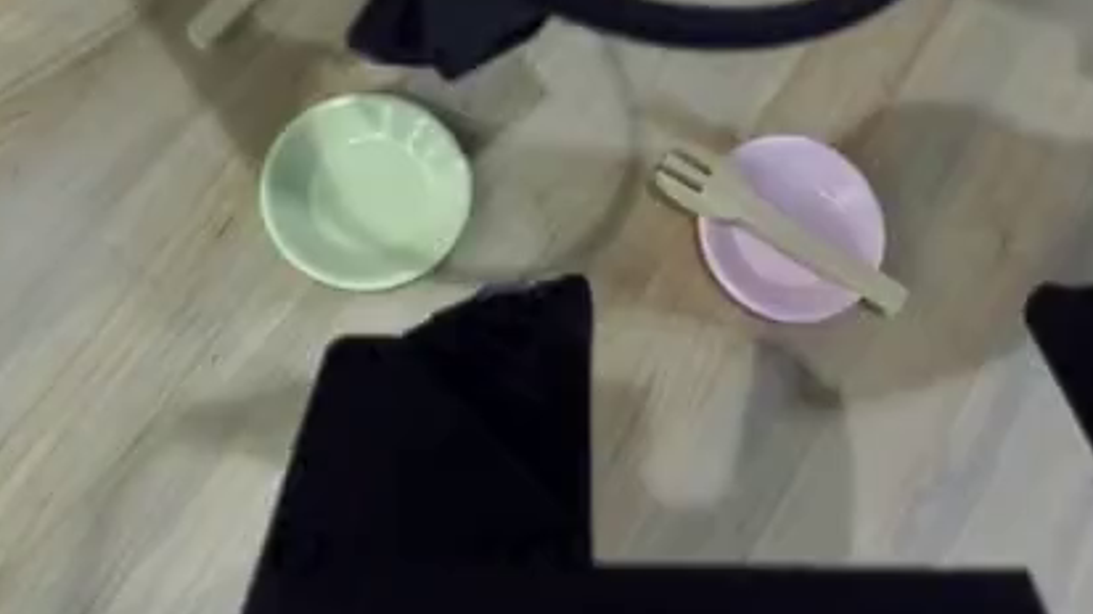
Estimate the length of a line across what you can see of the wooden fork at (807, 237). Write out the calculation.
True size ≈ 11.1 cm
Opposite edges: (662, 162), (906, 289)
Apparent size = √((906 − 662)² + (289 − 162)²) = 275 px
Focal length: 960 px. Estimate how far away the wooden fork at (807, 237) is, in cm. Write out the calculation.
Distance from the camera = focal length × true size ÷ apparent size = 960 × 11.1 ÷ 275 = 38.7 cm
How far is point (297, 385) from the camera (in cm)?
36.0
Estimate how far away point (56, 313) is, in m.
0.353
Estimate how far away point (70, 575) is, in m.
0.332
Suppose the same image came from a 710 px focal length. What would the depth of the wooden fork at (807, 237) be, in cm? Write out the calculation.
Distance from the camera = focal length × true size ÷ apparent size = 710 × 11.1 ÷ 275 = 28.7 cm
